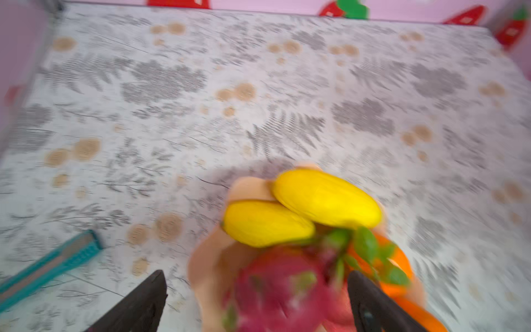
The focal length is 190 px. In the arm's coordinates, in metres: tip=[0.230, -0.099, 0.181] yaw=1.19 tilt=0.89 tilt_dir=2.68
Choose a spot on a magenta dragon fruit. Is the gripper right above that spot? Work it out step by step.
Magenta dragon fruit: pixel (276, 287)
Spot straight below the gripper: (248, 272)
Offset right in the picture: about 0.024 m
Offset up in the picture: about -0.011 m
Picture right, in the arm's axes = (cos(yaw), sin(yaw)) = (cos(1.19), sin(1.19)) = (0.372, 0.928)
Picture up, in the arm's axes = (-sin(yaw), cos(yaw)) = (-0.928, 0.372)
Move = offset right * picture right + offset up * picture up = 0.024 * (0.372, 0.928) + (-0.011) * (-0.928, 0.372) = (0.019, 0.018) m
Goal = tip + move = (0.230, -0.099) + (0.019, 0.018) = (0.249, -0.081) m
Distance to move = sqrt(0.019^2 + 0.018^2) = 0.026 m
Lined up (within 0.02 m)? 0.026 >= 0.02, so no
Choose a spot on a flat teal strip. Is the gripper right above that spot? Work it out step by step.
Flat teal strip: pixel (48, 267)
Spot straight below the gripper: (248, 272)
Offset right in the picture: about -0.232 m
Offset up in the picture: about 0.005 m
Picture right, in the arm's axes = (cos(yaw), sin(yaw)) = (cos(1.19), sin(1.19)) = (0.372, 0.928)
Picture up, in the arm's axes = (-sin(yaw), cos(yaw)) = (-0.928, 0.372)
Move = offset right * picture right + offset up * picture up = -0.232 * (0.372, 0.928) + 0.005 * (-0.928, 0.372) = (-0.091, -0.213) m
Goal = tip + move = (0.230, -0.099) + (-0.091, -0.213) = (0.139, -0.312) m
Distance to move = sqrt((-0.091)^2 + (-0.213)^2) = 0.232 m
Lined up (within 0.02 m)? 0.232 >= 0.02, so no
